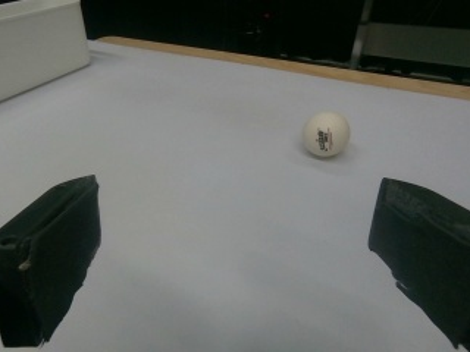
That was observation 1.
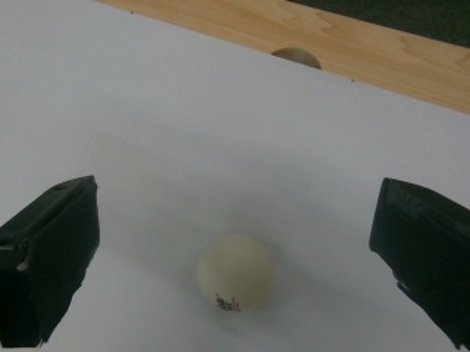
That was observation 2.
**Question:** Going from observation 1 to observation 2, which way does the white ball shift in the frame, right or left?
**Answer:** left

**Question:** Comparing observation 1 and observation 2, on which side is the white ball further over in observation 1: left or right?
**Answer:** right

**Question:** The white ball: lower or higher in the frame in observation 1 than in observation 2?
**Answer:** higher

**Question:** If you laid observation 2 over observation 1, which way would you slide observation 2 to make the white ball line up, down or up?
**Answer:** up

